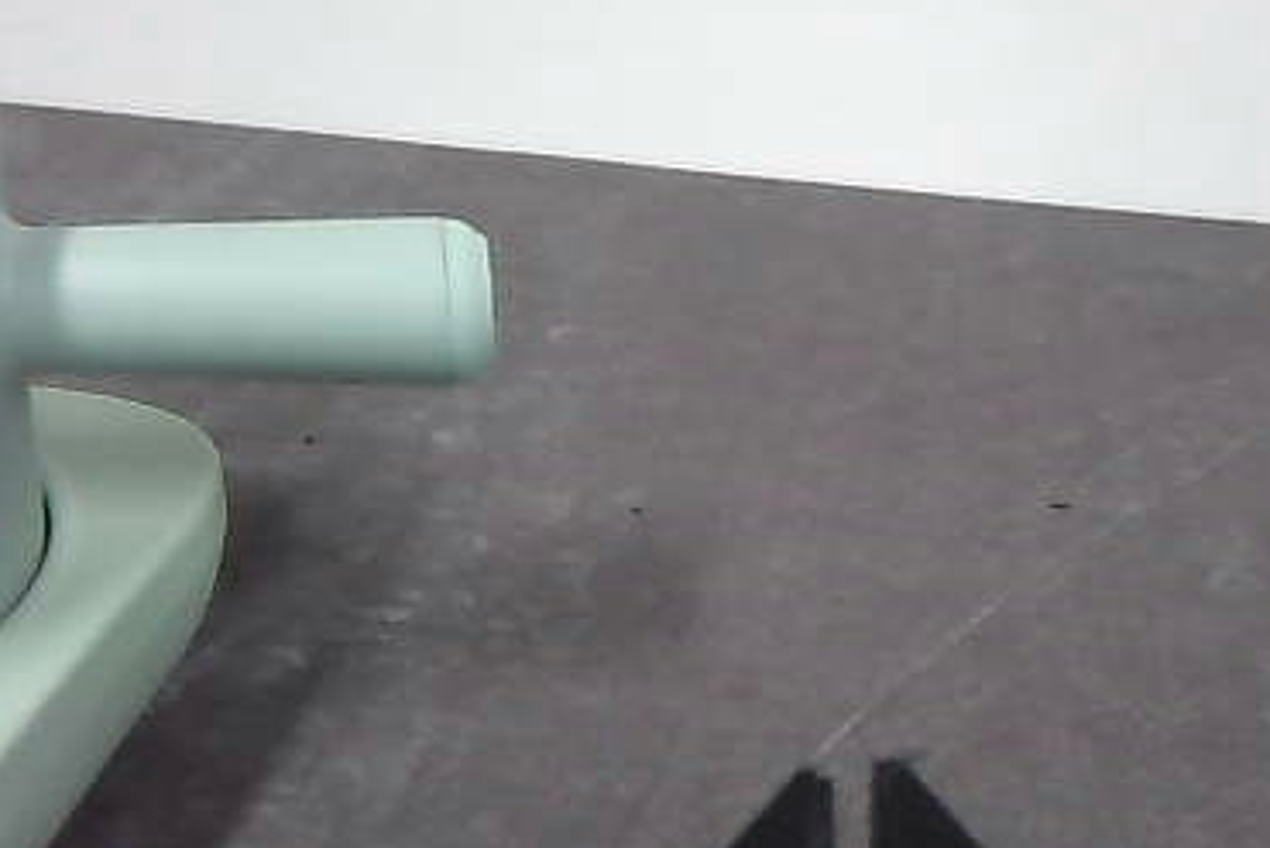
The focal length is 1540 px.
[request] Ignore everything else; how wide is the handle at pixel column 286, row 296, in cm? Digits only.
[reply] 2.7
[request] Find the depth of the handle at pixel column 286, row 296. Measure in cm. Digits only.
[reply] 28.1
